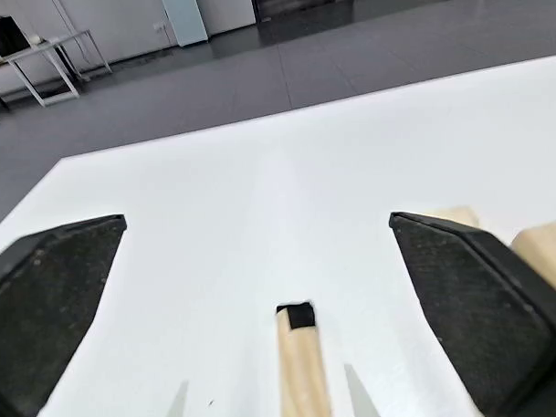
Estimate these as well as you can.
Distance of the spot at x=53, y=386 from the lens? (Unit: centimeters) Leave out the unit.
6.4

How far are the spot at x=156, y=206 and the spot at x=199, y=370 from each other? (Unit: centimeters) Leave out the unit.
19.8

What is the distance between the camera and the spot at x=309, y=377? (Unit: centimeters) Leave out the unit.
15.0

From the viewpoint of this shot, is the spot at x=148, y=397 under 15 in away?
Yes

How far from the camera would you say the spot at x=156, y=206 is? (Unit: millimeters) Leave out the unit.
312

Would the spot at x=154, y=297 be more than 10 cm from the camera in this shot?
Yes

